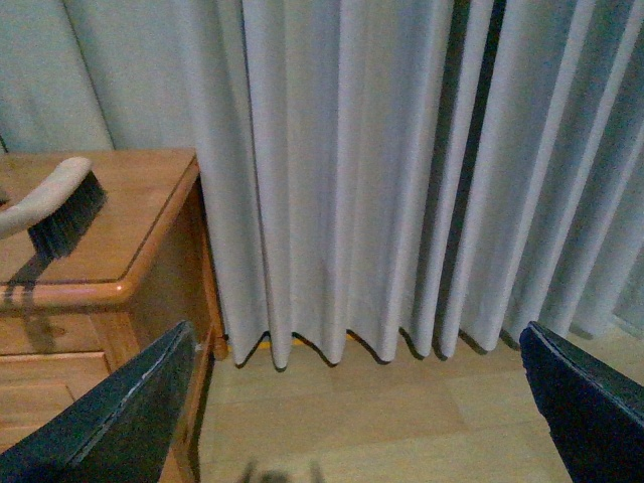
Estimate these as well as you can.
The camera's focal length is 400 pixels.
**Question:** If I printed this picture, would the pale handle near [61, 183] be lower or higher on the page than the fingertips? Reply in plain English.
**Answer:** In the picture, the pale handle near [61, 183] appears higher than the fingertips.

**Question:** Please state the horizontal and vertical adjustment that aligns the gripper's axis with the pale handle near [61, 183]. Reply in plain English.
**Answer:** Move the gripper 29 cm to the left and 8 cm down.

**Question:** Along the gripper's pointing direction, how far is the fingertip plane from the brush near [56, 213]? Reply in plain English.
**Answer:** 30 cm or so.

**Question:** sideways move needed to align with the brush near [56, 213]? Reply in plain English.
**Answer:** It comes to 29 cm to the left.

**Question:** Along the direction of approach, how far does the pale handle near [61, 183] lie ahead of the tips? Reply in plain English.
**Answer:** About 32 cm along the axis.

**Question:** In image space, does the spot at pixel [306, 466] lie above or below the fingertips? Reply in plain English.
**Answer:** In the 2D image, the spot at pixel [306, 466] is below the fingertips.

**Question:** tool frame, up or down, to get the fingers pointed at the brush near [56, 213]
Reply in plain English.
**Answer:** In the end effector's frame, the vertical direction toward the brush near [56, 213] is down.

